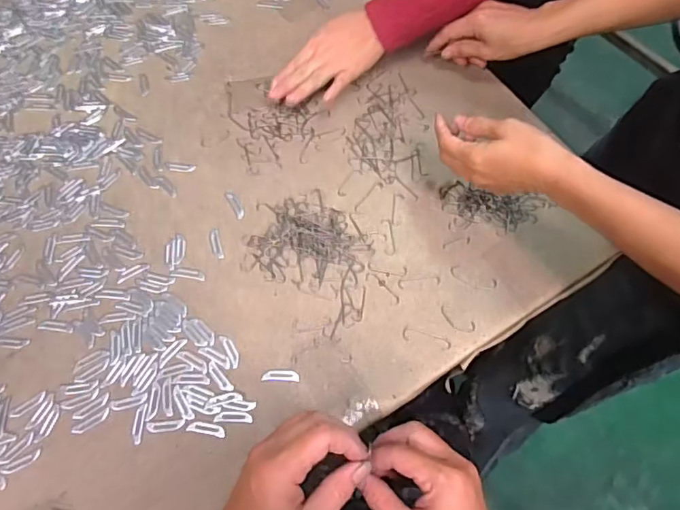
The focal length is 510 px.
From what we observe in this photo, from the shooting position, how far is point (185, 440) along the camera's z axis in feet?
1.48

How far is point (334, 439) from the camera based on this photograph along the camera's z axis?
0.34m

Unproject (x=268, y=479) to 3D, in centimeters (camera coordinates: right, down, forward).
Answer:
(-4.7, 14.4, 32.5)

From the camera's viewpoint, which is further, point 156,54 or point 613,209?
point 156,54

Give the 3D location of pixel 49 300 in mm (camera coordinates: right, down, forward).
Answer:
(-296, 46, 498)

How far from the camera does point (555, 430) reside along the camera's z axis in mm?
1267

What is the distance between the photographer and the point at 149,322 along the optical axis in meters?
0.50

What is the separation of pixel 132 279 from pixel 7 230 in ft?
0.51

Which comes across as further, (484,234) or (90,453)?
(484,234)

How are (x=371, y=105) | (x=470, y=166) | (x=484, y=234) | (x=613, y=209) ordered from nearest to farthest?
1. (x=613, y=209)
2. (x=470, y=166)
3. (x=484, y=234)
4. (x=371, y=105)

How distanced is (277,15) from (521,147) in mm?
404

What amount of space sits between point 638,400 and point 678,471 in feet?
0.59

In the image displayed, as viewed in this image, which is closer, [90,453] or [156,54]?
[90,453]

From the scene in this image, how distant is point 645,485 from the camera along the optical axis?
1.25m

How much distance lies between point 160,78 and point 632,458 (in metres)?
1.33

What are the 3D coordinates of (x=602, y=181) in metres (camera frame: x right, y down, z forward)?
(0.221, -0.062, 0.445)

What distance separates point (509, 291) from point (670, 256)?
15.3 centimetres

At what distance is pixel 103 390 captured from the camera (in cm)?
46.8

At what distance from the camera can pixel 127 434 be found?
45.2 cm

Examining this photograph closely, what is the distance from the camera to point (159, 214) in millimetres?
549

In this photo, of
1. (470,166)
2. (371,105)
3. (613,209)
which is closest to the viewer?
(613,209)

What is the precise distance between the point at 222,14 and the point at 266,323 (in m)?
0.45

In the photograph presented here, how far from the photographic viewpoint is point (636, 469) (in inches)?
49.63
